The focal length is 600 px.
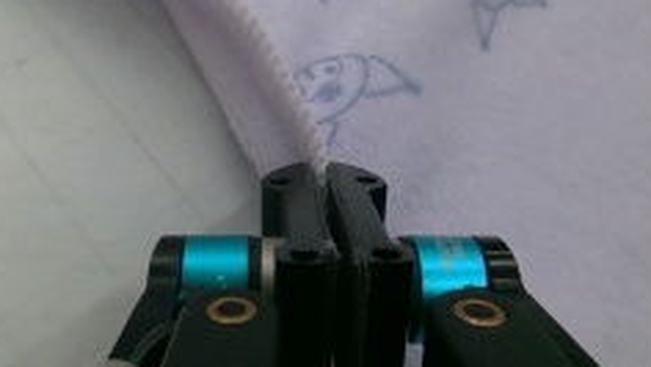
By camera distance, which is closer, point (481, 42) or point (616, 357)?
point (616, 357)

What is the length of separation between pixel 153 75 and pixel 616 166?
0.358ft

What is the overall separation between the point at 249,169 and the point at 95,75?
0.045 m

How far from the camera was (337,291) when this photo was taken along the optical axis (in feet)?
0.273

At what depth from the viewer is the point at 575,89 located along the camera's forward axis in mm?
158

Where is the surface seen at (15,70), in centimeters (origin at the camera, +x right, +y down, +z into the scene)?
(-6.7, -2.4, 12.2)

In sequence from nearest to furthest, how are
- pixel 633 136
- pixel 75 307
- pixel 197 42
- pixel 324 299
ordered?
pixel 324 299
pixel 75 307
pixel 197 42
pixel 633 136

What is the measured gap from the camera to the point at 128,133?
12.1 centimetres

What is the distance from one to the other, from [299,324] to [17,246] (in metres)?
0.059

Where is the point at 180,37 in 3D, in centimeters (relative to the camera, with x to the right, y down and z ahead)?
(-3.3, -3.3, 13.3)

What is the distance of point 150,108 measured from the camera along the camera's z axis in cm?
12.5

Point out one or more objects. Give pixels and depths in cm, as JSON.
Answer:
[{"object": "cloth", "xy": [569, 64], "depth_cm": 16.2}]

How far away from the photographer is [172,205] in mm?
115

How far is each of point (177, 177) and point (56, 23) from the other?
0.049 m

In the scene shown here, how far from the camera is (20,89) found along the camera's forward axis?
0.394ft

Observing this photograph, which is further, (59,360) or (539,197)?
(539,197)

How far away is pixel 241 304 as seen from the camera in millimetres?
71

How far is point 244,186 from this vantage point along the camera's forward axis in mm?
109
